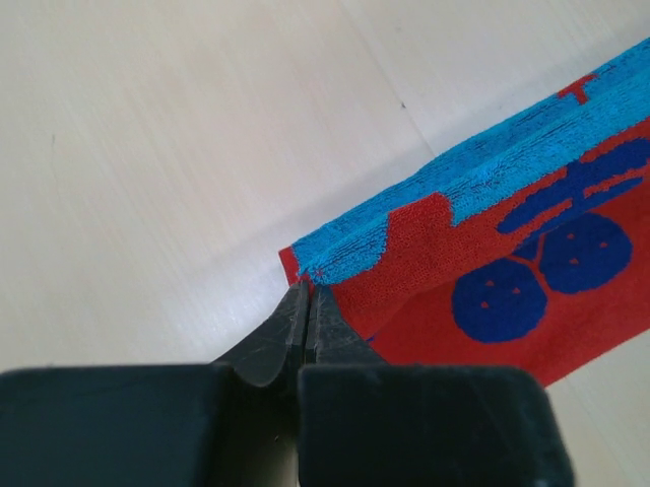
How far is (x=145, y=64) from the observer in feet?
0.88

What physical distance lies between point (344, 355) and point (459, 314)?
0.18m

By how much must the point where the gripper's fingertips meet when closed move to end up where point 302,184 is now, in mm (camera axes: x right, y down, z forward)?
(-11, -58, 108)

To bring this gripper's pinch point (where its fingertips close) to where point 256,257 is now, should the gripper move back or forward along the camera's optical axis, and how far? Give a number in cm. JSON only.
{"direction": "forward", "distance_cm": 10.8}

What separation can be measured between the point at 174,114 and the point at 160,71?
0.104 feet

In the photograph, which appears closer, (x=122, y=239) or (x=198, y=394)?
(x=198, y=394)

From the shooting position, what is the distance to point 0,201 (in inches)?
10.56

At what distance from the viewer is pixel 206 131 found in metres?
0.26

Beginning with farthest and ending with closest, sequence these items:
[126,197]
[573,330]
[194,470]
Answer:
[126,197], [573,330], [194,470]

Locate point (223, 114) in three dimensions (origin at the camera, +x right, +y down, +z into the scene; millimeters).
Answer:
(-69, -90, 263)

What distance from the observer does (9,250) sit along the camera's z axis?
26.6cm

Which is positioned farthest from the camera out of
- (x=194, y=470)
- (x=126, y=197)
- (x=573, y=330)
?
(x=126, y=197)

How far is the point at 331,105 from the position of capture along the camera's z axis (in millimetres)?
259

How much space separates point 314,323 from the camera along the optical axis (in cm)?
10.2

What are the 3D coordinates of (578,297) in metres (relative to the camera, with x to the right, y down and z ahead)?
(0.150, 0.029, 0.236)

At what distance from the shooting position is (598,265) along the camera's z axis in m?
0.24

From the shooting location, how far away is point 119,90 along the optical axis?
10.56 inches

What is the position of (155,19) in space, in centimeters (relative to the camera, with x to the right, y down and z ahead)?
(-11.8, -15.7, 27.0)

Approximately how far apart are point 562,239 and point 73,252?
0.31 meters

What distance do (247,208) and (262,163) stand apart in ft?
0.10

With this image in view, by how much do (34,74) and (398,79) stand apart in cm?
25.0

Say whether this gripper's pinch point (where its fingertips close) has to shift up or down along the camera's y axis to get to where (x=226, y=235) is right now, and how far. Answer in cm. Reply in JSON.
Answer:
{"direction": "up", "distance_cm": 2.5}

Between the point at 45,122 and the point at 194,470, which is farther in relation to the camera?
the point at 45,122

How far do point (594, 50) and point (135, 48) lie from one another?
30.2 centimetres

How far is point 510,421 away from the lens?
3.0 centimetres

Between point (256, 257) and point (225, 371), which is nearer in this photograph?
point (225, 371)

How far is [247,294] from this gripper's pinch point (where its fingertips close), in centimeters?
11.7
